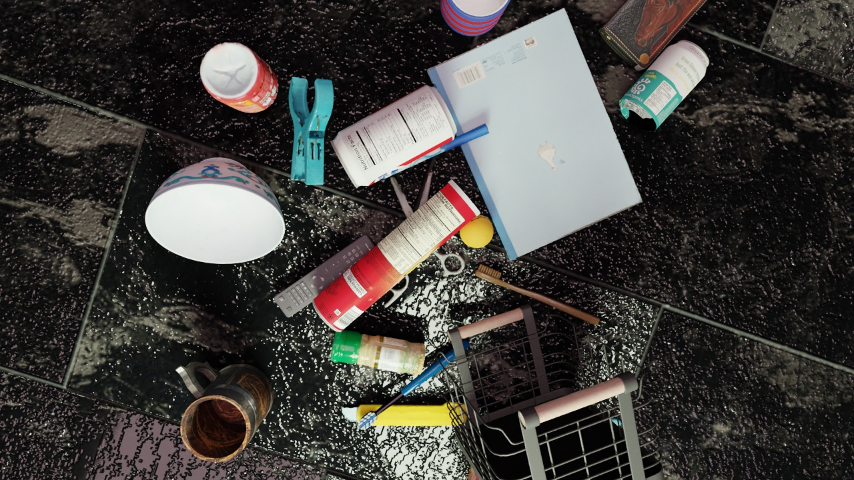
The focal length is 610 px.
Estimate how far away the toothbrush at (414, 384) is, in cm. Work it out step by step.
Edges: (358, 428), (468, 342)
True size across the view ≈ 17.0 cm
Size in the image = √((468 − 358)² + (428 − 342)²) = 140 px
Distance from the camera = focal length × true size ÷ size in the image = 610 × 17.0 ÷ 140 = 74.1 cm
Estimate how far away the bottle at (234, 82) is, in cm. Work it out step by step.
Edges: (200, 77), (277, 78)
True size across the view ≈ 8.2 cm
Size in the image = √((277 − 200)² + (78 − 77)²) = 77 px
Distance from the camera = focal length × true size ÷ size in the image = 610 × 8.2 ÷ 77 = 65.0 cm
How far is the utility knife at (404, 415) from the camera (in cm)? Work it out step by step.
Edges: (344, 416), (466, 415)
True size across the view ≈ 15.0 cm
Size in the image = √((466 − 344)² + (416 − 415)²) = 122 px
Distance from the camera = focal length × true size ÷ size in the image = 610 × 15.0 ÷ 122 = 75.0 cm
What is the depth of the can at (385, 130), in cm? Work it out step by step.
Edges: (342, 166), (449, 109)
True size across the view ≈ 13.8 cm
Size in the image = √((449 − 342)² + (166 − 109)²) = 121 px
Distance from the camera = focal length × true size ÷ size in the image = 610 × 13.8 ÷ 121 = 69.6 cm
